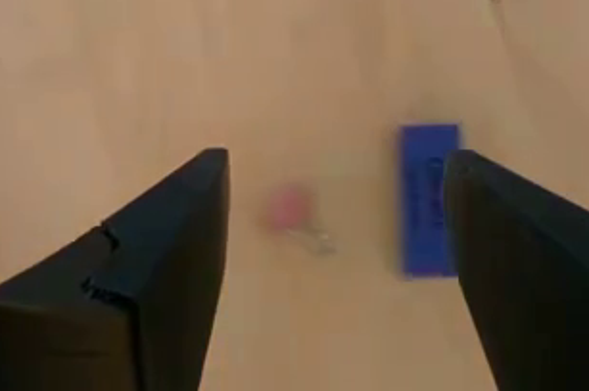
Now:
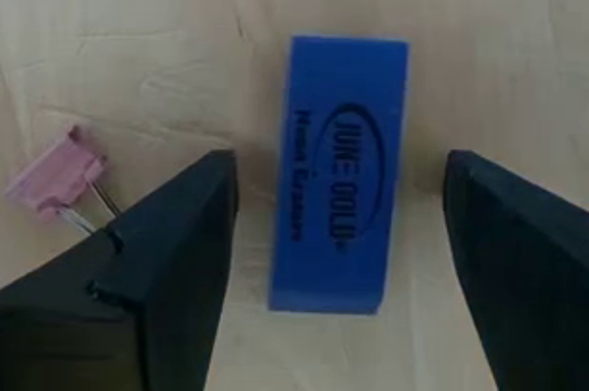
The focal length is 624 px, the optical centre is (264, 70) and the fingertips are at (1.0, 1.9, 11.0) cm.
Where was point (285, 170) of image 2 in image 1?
[405, 195]
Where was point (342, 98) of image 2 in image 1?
[429, 155]
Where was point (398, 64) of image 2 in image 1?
[453, 135]
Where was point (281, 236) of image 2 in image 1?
[405, 233]
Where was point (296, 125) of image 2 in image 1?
[409, 171]
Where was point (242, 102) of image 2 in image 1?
[377, 161]
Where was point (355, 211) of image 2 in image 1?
[442, 214]
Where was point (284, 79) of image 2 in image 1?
[398, 147]
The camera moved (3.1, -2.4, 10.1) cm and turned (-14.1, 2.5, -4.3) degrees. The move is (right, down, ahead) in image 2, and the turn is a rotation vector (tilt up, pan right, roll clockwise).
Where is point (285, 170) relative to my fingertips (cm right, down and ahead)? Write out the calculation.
Match in image 1: (405, 195)
Lens distortion: small
Without the rotation = (405, 195) rotated by (14.1, -2.5, 4.3) degrees = (370, 48)
Disparity in y = 48 - 170 = -122 px
Pixels from centre = 48 - 70 = -22 px
Depth = (focal length · move down - pixels from centre · move ahead) / disparity = (624 · (-2.4) - (-22) · 10.1) / (-122) = (-1497.6 - (-222.2)) / (-122) = -1275.4 / (-122) = 10.5 cm
Right of the camera = (x - centre x) · depth / focal length = (285 - 264) · 10.5 / 624 = 0.4 cm
Down from the camera = (y - centre y) · depth / focal length = (170 - 70) · 10.5 / 624 = 1.7 cm
From the fingertips = (right, down, depth) - fingertips = (0.4, 1.7, 10.5) - (1.0, 1.9, 11.0) = (-0.6, -0.2, -0.5) cm
Between the fingers? yes
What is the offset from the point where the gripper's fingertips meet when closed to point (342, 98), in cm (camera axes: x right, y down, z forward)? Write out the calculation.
Match in image 1: (429, 155)
Lens distortion: small
Without the rotation = (429, 155) rotated by (14.1, -2.5, 4.3) degrees = (398, 12)
Disparity in y = 12 - 98 = -86 px
Pixels from centre = 12 - 70 = -58 px
Depth = (focal length · move down - pixels from centre · move ahead) / disparity = (624 · (-2.4) - (-58) · 10.1) / (-86) = (-1497.6 - (-585.8)) / (-86) = -911.8 / (-86) = 10.6 cm
Right of the camera = (x - centre x) · depth / focal length = (342 - 264) · 10.6 / 624 = 1.3 cm
Down from the camera = (y - centre y) · depth / focal length = (98 - 70) · 10.6 / 624 = 0.5 cm
From the fingertips = (right, down, depth) - fingertips = (1.3, 0.5, 10.6) - (1.0, 1.9, 11.0) = (0.3, -1.4, -0.4) cm
Between the fingers? maybe
